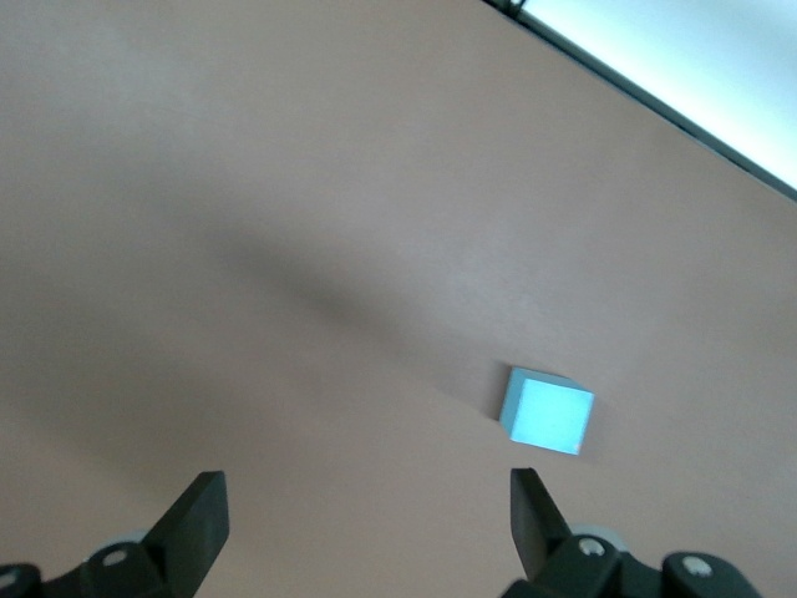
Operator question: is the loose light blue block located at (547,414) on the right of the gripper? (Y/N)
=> Y
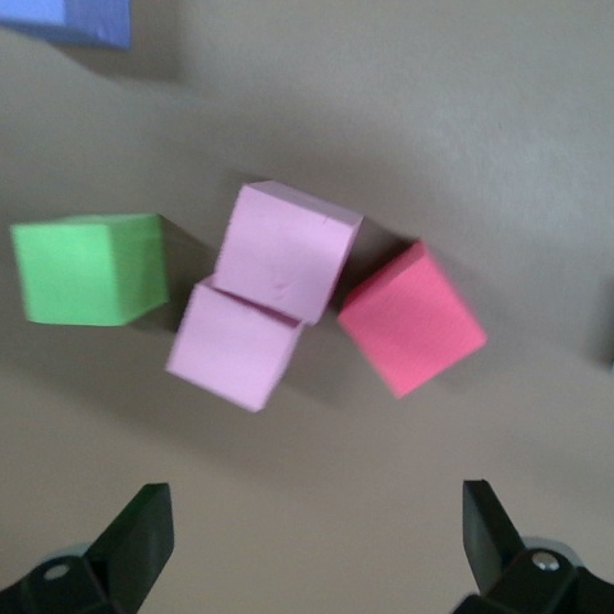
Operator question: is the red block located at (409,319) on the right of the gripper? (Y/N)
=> Y
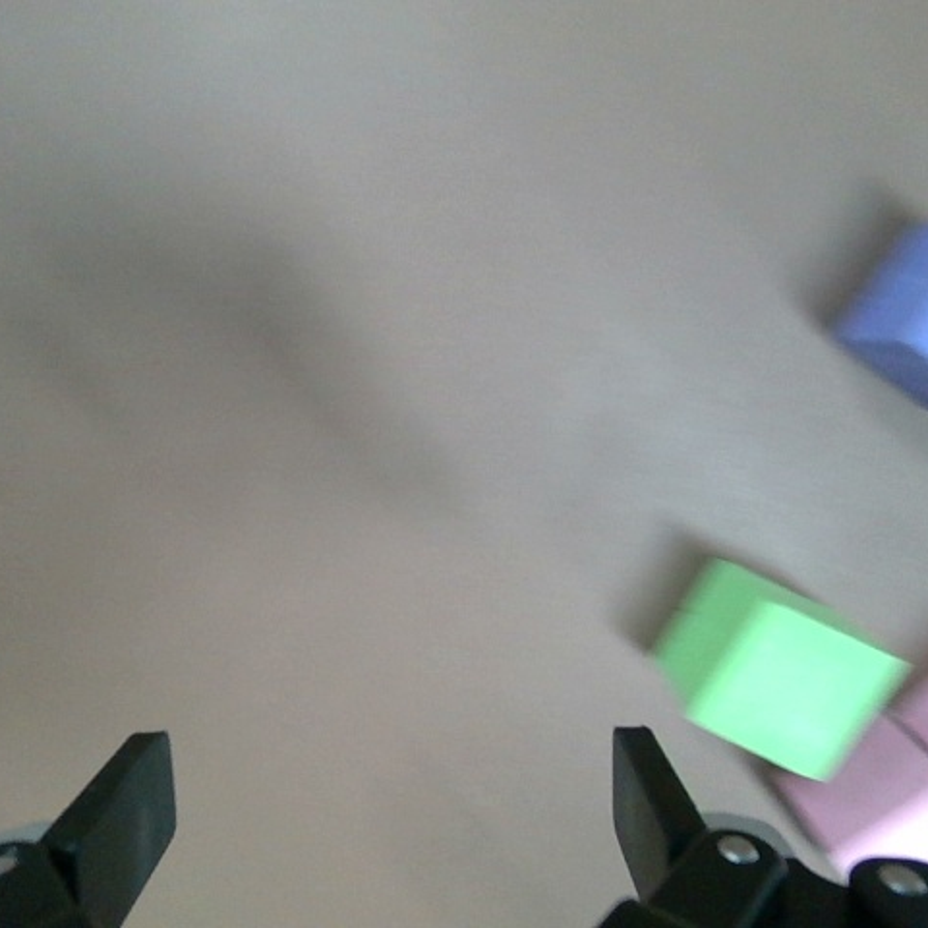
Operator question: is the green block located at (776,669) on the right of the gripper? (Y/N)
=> Y
